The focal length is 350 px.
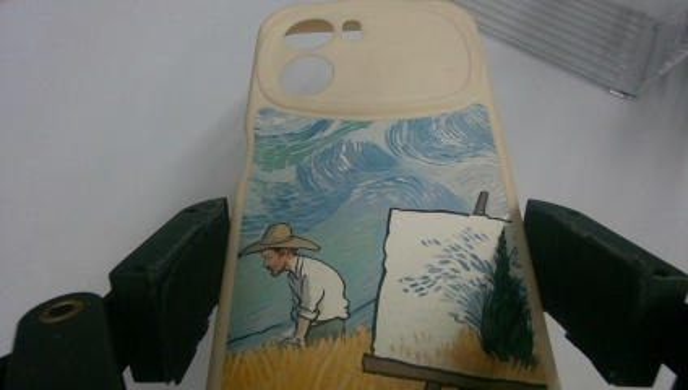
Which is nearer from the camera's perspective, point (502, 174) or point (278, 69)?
point (502, 174)

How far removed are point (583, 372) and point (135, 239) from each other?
0.702ft

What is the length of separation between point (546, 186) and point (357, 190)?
0.15 meters

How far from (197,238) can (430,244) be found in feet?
0.17

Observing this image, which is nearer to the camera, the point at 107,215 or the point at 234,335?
the point at 234,335

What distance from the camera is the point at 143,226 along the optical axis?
0.17 meters

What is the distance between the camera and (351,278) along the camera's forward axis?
0.08m

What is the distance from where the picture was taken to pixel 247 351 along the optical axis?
0.07 m

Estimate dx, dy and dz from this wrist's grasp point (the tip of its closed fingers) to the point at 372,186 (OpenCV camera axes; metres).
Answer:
(-0.002, -0.010, -0.023)

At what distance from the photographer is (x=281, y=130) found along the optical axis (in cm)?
9.9

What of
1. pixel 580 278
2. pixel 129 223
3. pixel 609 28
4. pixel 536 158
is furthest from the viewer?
pixel 609 28

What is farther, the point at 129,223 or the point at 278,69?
the point at 129,223

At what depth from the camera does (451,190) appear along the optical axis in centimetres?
9.0

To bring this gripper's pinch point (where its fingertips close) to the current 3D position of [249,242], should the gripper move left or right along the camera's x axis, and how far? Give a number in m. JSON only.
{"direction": "left", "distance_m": 0.032}

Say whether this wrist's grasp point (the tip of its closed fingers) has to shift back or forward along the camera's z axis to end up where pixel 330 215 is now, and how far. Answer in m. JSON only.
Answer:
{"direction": "back", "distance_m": 0.027}

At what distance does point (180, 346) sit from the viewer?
68mm

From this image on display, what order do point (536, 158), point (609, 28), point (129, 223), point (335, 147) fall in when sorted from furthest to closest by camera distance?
point (609, 28)
point (536, 158)
point (129, 223)
point (335, 147)

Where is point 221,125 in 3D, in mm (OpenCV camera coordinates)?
(-69, -39, 197)

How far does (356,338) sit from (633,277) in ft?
0.17

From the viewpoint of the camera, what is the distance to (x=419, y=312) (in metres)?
0.08

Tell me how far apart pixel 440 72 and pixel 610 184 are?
15.5 centimetres

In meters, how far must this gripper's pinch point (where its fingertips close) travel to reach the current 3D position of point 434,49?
0.06

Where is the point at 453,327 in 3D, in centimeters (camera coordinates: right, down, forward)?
(2.4, 2.9, 7.6)

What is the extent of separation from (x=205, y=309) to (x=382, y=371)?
40 mm

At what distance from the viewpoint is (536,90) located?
0.22 metres

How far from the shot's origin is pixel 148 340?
0.06m

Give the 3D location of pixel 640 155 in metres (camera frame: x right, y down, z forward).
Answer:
(0.177, -0.024, 0.209)
